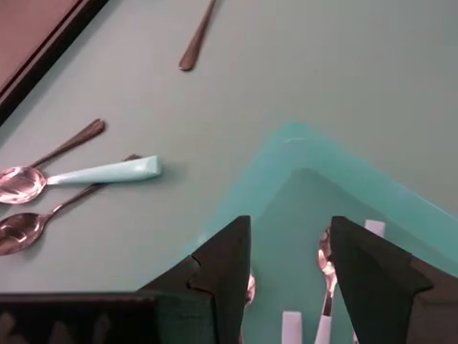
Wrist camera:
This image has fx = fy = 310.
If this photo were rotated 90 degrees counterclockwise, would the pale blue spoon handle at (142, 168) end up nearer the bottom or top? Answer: bottom
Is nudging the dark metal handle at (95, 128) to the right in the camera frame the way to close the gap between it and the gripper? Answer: yes
